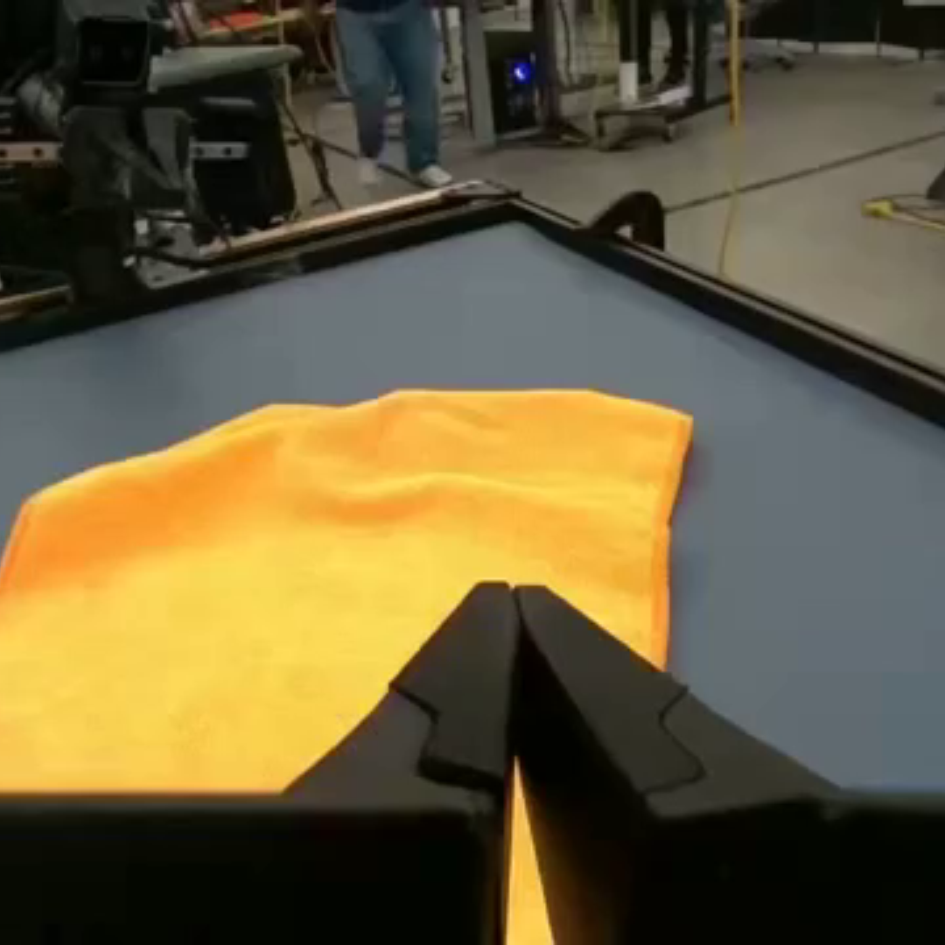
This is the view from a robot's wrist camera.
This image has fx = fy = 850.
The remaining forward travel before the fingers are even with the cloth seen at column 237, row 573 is 24.7 cm.
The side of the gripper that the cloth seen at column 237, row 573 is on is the left.
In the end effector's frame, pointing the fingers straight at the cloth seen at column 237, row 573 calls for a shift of 9.5 cm to the left and 12.0 cm down.
